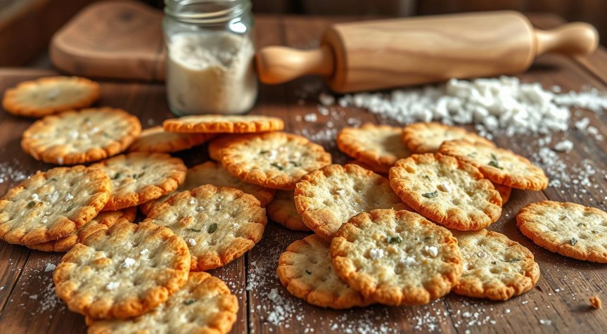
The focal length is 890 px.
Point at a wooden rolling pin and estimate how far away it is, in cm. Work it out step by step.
Position in the image: (423, 50)
Opposite edges: (255, 65), (596, 35)
Apparent size = √((596 − 255)² + (65 − 35)²) = 342 px
True size ≈ 26.6 cm
Depth = focal length × true size / apparent size = 890 × 26.6 / 342 = 69.2 cm
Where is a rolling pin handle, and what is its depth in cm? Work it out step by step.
Position in the image: (292, 63)
Opposite edges: (255, 66), (334, 60)
Apparent size = √((334 − 255)² + (66 − 60)²) = 79 px
True size ≈ 5.9 cm
Depth = focal length × true size / apparent size = 890 × 5.9 / 79 = 66.5 cm
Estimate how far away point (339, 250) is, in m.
0.492
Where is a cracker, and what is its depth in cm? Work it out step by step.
Position in the image: (122, 271)
Opposite edges: (55, 290), (187, 253)
Apparent size = √((187 − 55)² + (290 − 253)²) = 137 px
True size ≈ 7.5 cm
Depth = focal length × true size / apparent size = 890 × 7.5 / 137 = 48.7 cm
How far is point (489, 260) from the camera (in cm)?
50.9
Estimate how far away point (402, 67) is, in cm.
68.7
